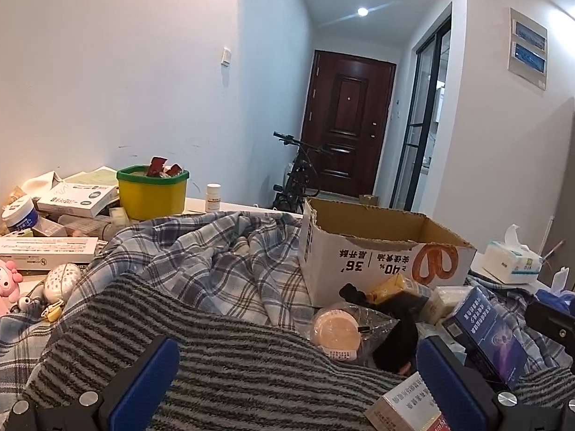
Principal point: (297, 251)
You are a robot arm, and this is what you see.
What is the 3D position of the wrapped round pastry relative to the camera, given as x, y, z in cm with axes x forward, y left, z up?
Answer:
22.3, -3.1, -6.2
